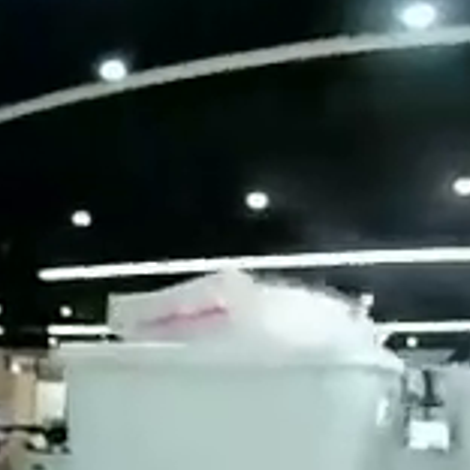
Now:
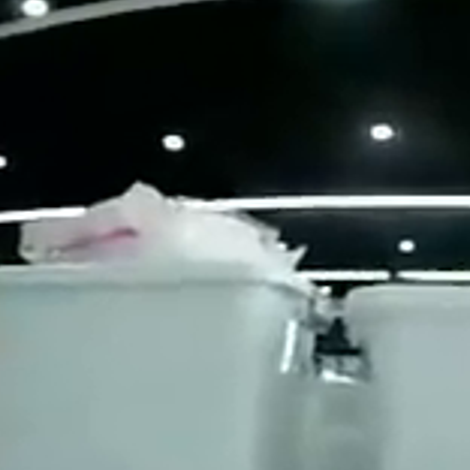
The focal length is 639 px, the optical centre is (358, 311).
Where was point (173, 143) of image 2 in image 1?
[256, 201]
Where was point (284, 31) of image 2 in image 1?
[360, 90]
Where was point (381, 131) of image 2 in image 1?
[463, 185]
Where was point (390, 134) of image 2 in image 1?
out of view
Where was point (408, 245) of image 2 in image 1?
out of view
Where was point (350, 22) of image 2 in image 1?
[425, 79]
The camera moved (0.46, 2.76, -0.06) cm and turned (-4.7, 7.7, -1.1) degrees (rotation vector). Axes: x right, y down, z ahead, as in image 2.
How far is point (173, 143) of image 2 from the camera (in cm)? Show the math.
Same point in image 1: (256, 201)
Lens distortion: too large to triangulate
Depth: about 452.8 cm
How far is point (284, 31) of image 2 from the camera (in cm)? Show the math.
Same point in image 1: (360, 90)
Lens distortion: too large to triangulate
Depth: about 337.0 cm
